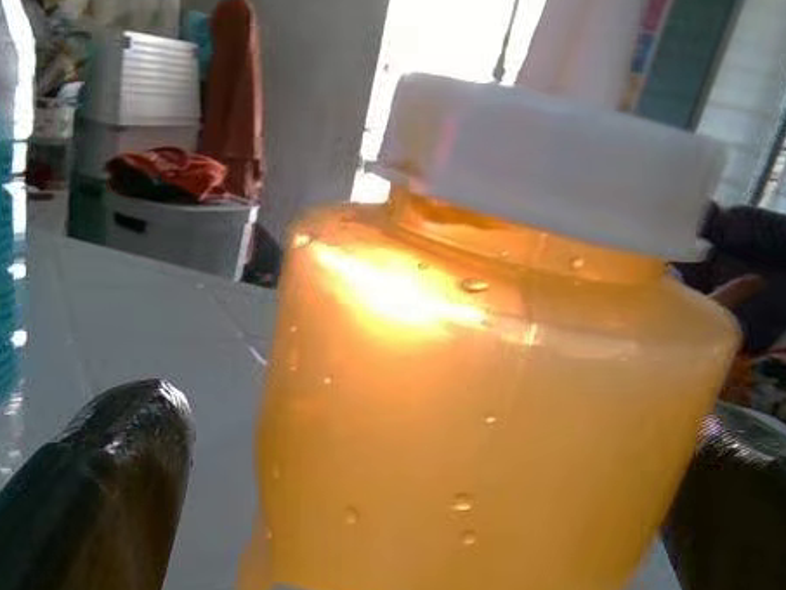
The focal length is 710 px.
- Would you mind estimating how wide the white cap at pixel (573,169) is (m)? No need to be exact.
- 0.01 m.
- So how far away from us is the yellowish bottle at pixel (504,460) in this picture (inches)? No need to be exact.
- 3 in.
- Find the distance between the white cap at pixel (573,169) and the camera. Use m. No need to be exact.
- 0.06 m.
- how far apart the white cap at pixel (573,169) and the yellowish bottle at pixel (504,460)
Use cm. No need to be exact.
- 3 cm.
